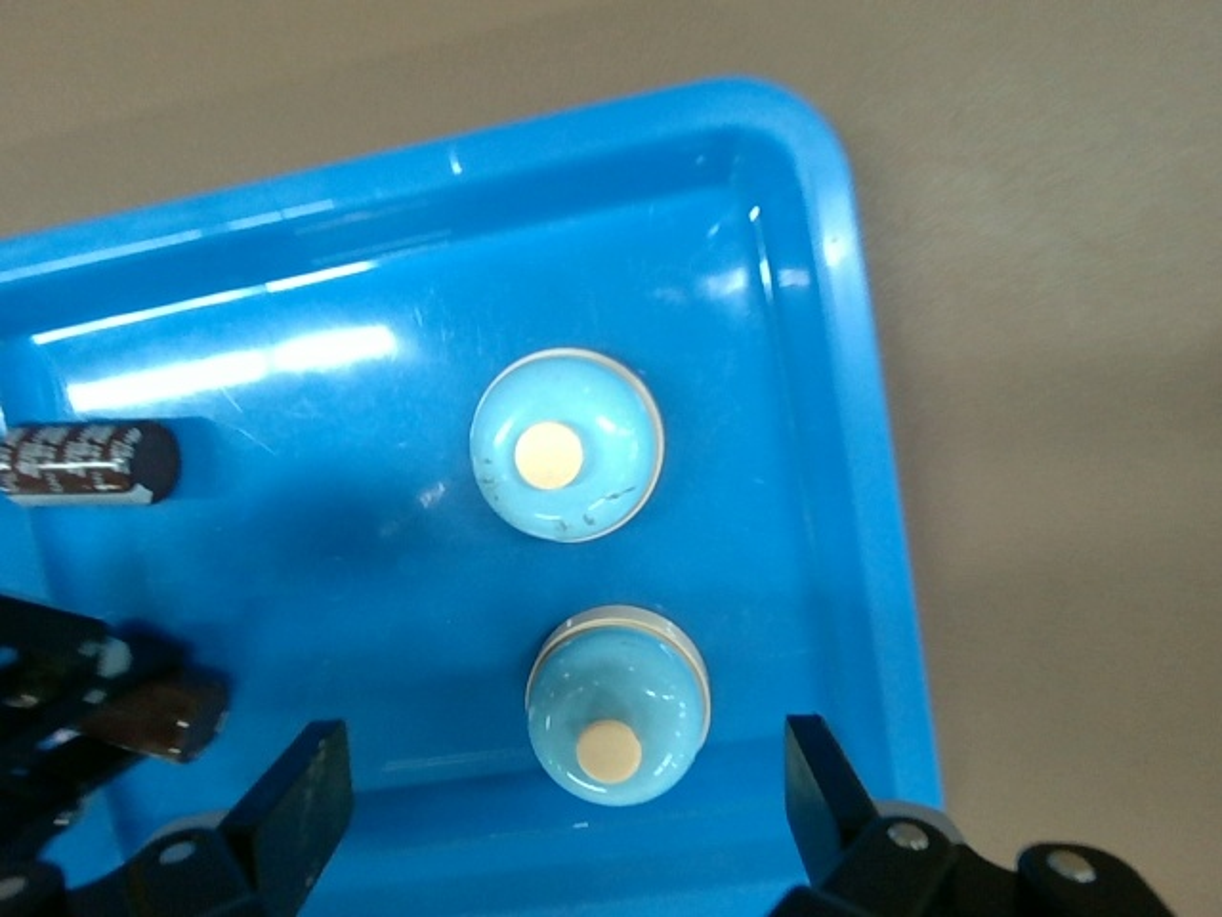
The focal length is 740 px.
Input: is the pale blue bell seen at <615, 705> thinner than 3.5 centimeters across
Answer yes or no.
Output: No
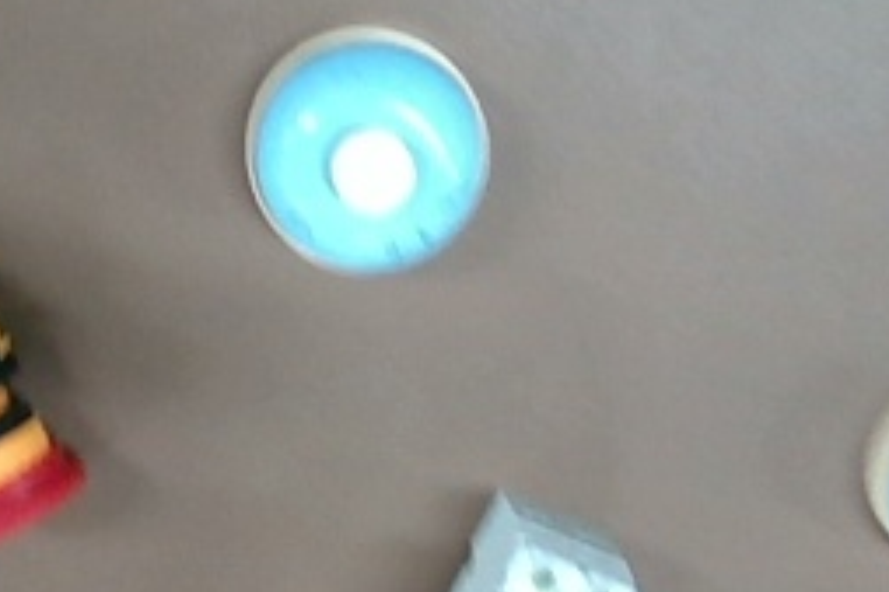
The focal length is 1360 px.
Input: is the light blue bell seen at <362, 152> thinner than 8 centimeters across
Answer yes or no.
Output: Yes
